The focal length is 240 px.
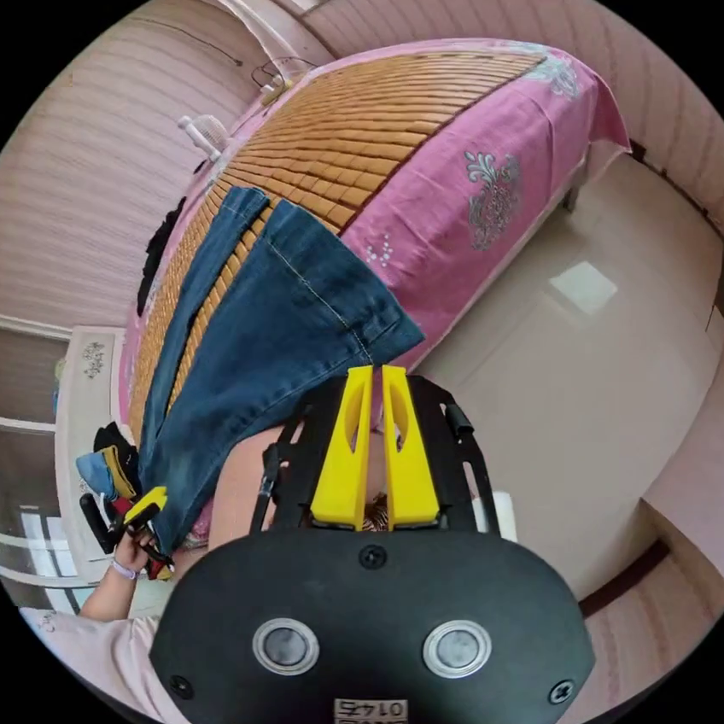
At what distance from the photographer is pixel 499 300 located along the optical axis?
2.162 feet

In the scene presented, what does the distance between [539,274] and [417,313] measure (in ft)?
1.973

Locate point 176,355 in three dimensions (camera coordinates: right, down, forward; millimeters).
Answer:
(-456, -18, 489)

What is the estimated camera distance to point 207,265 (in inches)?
17.68

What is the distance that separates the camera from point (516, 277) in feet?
2.087

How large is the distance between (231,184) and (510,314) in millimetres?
930

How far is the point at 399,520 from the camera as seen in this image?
0.056 m

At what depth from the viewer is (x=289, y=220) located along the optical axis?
26.5cm

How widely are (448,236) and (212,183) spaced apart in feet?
3.447

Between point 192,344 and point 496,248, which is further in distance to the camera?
point 192,344

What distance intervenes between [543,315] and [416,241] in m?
0.591

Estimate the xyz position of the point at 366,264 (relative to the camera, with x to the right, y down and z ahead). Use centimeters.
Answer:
(0.4, -10.5, 24.5)

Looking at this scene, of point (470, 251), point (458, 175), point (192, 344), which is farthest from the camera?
point (192, 344)

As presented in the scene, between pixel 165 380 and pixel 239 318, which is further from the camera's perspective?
pixel 165 380

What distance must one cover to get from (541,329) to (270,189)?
2.527 feet

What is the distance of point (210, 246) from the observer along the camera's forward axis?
47.0 cm

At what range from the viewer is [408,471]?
67mm

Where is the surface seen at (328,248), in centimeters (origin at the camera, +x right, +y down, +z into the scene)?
(-3.6, -11.8, 23.4)

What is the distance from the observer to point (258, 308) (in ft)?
0.906

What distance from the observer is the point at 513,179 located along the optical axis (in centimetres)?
22.4

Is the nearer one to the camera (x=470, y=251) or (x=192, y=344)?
(x=470, y=251)

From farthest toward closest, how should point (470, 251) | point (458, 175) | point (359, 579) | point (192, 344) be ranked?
point (192, 344), point (470, 251), point (458, 175), point (359, 579)
